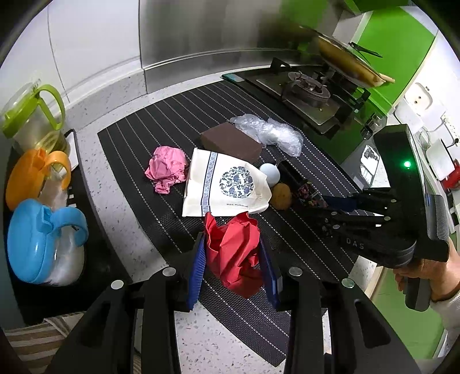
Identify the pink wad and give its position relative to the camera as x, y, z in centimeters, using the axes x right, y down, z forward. (-6.9, -3.5, 18.2)
